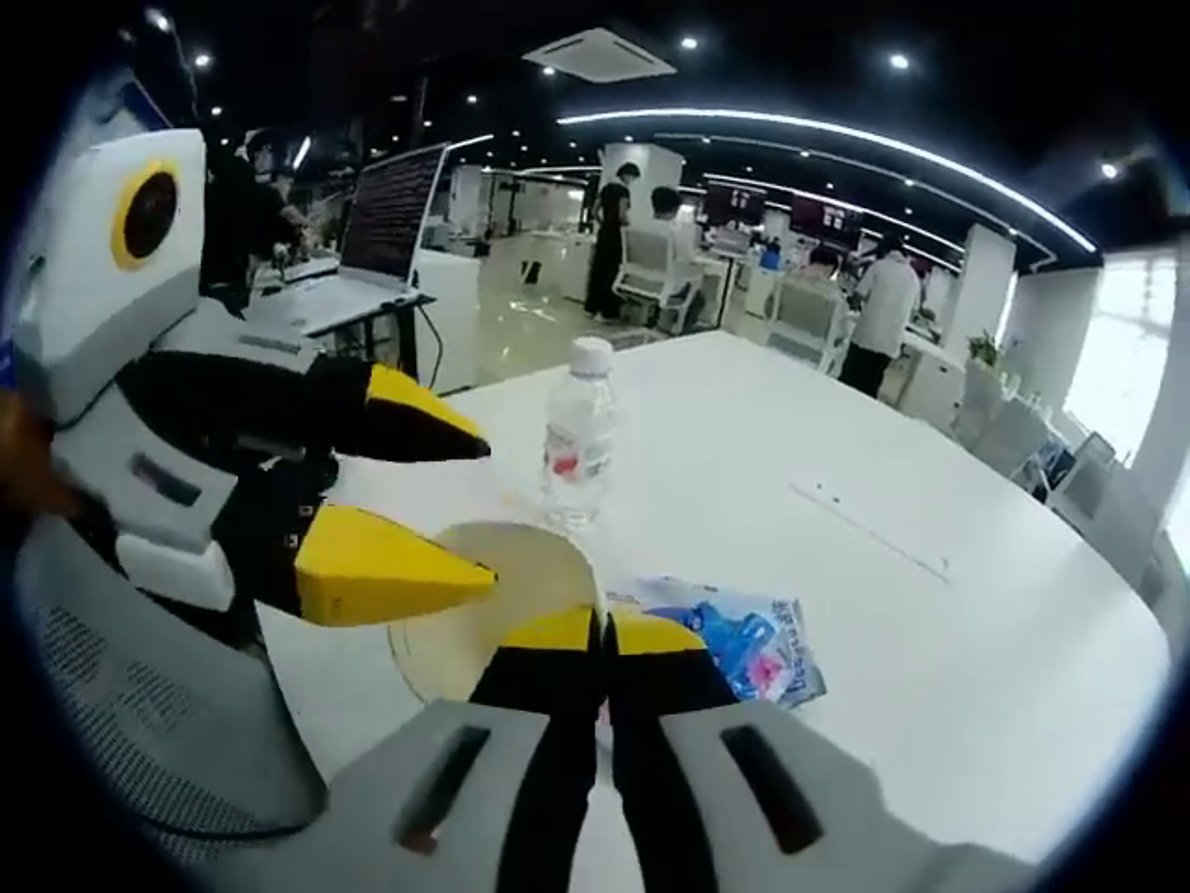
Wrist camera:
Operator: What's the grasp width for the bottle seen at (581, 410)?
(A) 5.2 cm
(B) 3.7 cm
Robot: (A)
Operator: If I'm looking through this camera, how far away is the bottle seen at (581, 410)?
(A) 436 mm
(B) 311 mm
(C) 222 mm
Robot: (B)
